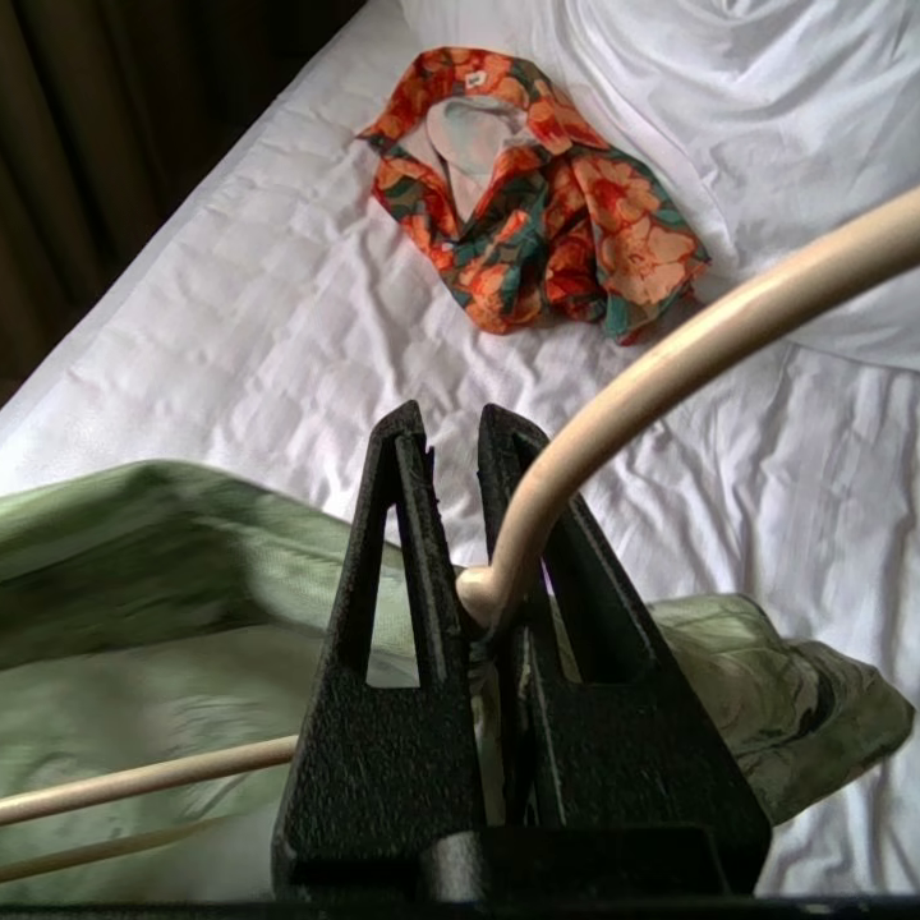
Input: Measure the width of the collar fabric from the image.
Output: 220mm
